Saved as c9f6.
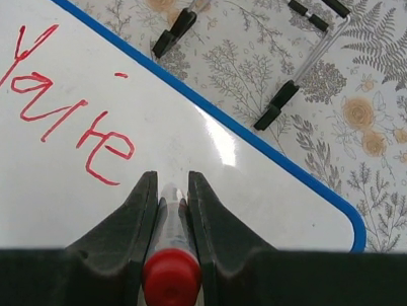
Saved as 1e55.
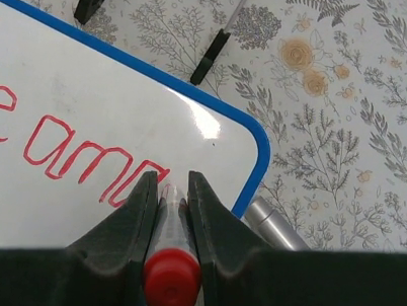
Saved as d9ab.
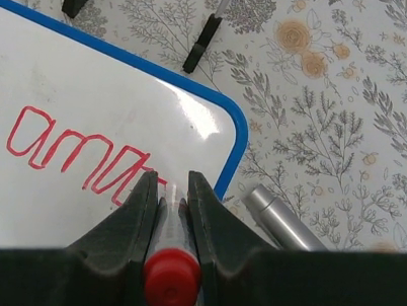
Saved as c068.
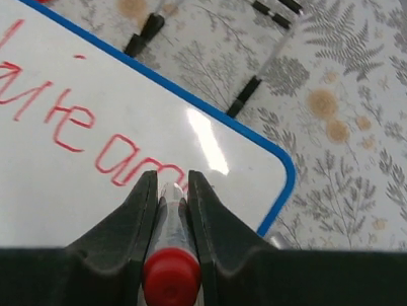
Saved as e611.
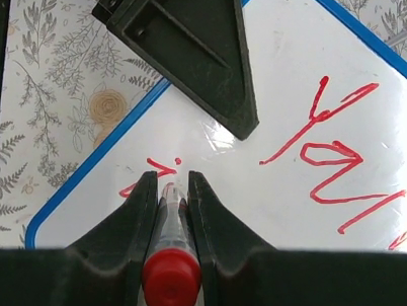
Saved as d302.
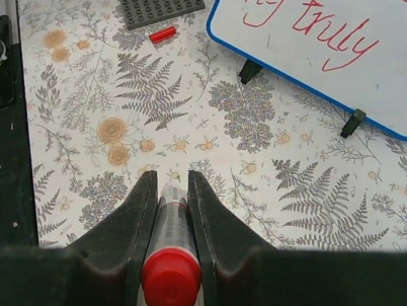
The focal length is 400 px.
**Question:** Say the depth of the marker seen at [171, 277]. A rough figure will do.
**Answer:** Maybe 71 mm.

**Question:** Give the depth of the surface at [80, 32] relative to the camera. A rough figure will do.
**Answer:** It's about 625 mm away.

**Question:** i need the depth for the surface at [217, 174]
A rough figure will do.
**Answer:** Roughly 492 mm.

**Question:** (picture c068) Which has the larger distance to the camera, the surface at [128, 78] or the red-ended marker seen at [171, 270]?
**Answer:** The surface at [128, 78] is the farther one.

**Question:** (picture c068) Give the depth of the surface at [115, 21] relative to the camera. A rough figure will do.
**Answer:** Its depth is about 523 mm.

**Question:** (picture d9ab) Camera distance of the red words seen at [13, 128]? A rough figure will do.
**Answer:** That's 206 mm.

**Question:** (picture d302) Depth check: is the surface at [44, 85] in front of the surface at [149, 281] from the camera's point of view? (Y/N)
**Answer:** N

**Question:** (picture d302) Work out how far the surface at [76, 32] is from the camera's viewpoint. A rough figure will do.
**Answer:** 627 mm or so.

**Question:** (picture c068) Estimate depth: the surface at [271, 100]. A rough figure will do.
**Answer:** 517 mm, roughly.

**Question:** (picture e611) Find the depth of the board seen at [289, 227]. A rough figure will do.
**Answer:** Maybe 206 mm.

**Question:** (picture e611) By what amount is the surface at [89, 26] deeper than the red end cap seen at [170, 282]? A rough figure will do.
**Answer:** About 356 mm further away.

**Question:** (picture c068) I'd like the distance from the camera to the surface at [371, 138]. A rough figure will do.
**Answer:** Approximately 518 mm.

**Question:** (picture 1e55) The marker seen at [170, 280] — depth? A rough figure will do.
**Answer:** I'd say 68 mm.

